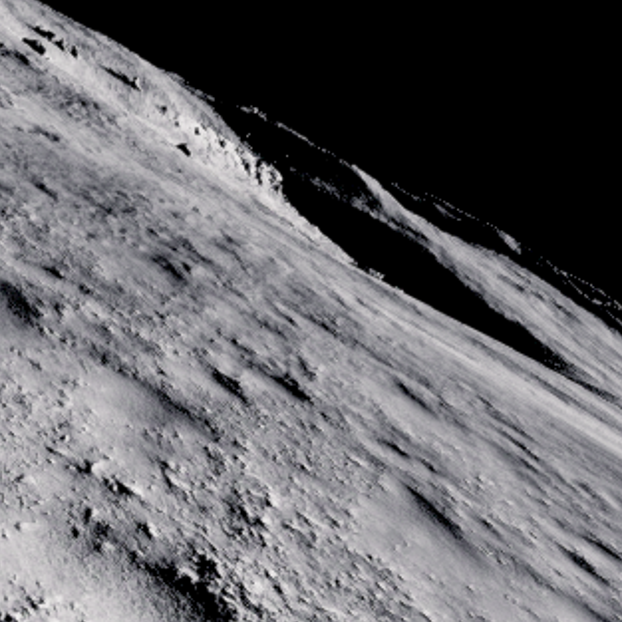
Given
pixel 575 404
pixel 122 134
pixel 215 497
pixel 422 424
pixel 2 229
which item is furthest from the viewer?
pixel 122 134

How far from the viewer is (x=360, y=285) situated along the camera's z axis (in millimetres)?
50578

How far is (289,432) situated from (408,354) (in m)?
7.41

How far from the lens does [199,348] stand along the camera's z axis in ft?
22.7

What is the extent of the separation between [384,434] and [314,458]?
1845mm

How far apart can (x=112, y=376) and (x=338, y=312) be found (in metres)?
8.56

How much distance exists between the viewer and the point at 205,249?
1245cm

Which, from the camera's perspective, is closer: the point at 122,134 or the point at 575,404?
the point at 575,404

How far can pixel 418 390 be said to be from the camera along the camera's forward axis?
400 inches

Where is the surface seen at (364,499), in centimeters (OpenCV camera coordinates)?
(46, 160, 515)

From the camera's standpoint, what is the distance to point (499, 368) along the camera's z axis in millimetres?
43855

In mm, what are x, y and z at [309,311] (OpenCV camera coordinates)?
(18, 68, 11857)

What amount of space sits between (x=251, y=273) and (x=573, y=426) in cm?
953

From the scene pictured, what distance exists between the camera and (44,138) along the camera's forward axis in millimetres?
15208

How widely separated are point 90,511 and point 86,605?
703 millimetres

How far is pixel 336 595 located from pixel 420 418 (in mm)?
5144

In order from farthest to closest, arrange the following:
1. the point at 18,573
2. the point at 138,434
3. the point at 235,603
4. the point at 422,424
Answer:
the point at 422,424 → the point at 138,434 → the point at 235,603 → the point at 18,573

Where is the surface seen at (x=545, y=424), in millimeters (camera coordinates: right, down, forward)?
(5147, 2511, 13276)

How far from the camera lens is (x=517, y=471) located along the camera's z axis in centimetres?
839

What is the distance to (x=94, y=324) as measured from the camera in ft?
19.9

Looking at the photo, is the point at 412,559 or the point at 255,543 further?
the point at 412,559

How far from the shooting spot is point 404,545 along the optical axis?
4674 millimetres

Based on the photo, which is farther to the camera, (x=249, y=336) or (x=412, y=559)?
(x=249, y=336)
